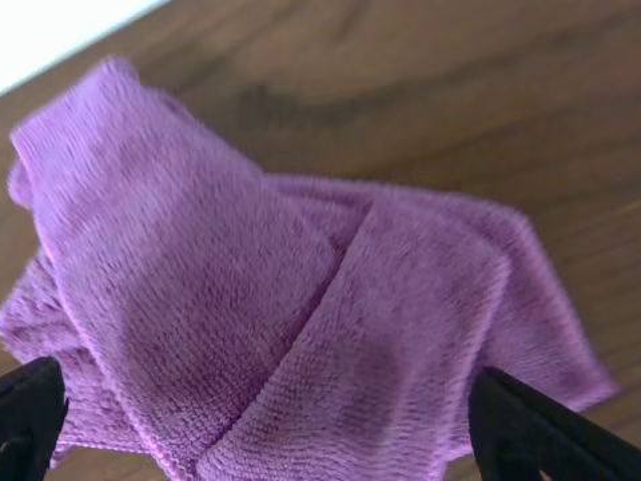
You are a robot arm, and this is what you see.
the purple cloth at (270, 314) ahead of fingertips along the gripper's pointing direction: 1.2 inches
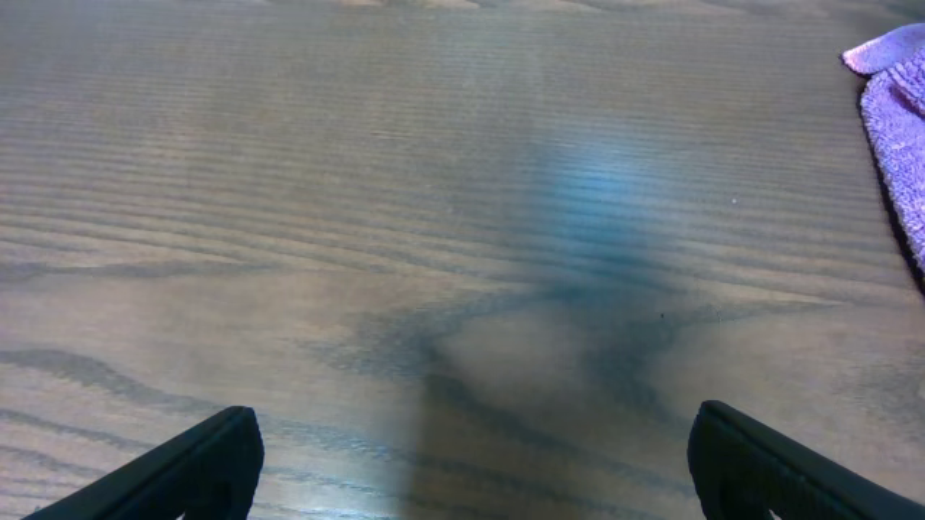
the purple cloth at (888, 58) ahead of fingertips along the gripper's pointing direction: 8.1 inches
